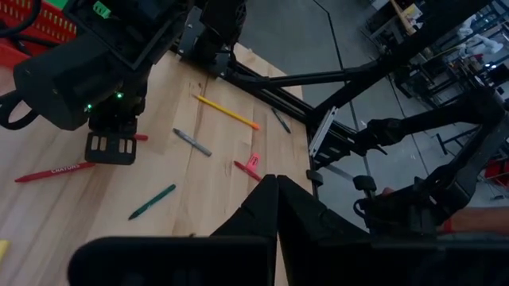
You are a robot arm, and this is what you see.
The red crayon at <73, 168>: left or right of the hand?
My answer: left.

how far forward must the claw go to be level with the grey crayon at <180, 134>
Approximately 37.5 centimetres.

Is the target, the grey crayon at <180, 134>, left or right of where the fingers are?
The answer is left.

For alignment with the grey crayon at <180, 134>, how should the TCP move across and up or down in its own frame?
Move 15.6 centimetres left and 9.4 centimetres down.

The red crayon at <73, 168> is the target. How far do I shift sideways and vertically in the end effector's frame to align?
Shift 26.8 centimetres left and 9.7 centimetres down.

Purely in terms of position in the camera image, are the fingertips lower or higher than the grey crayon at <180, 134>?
The fingertips are lower in the camera image.

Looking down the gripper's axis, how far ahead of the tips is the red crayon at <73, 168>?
Roughly 22.8 centimetres.

